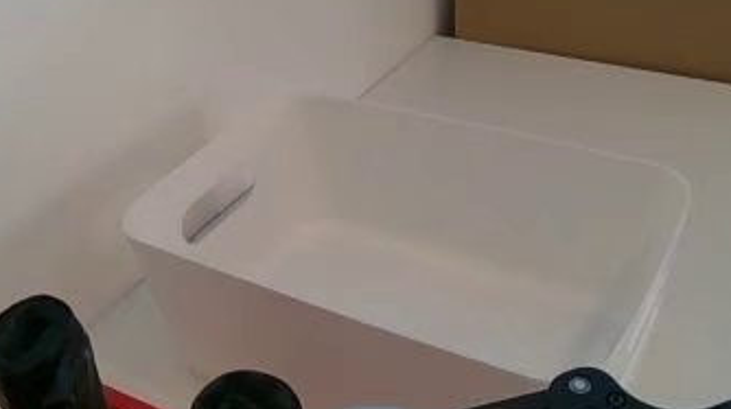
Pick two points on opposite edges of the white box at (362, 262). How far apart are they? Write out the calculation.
Actual size ≈ 30.4 cm
Edges: (127, 216), (649, 319)
Size in pixels = √((649 - 127)² + (319 - 216)²) = 532 px
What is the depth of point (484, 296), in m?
0.595
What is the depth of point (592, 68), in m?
0.872
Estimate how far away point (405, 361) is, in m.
0.423
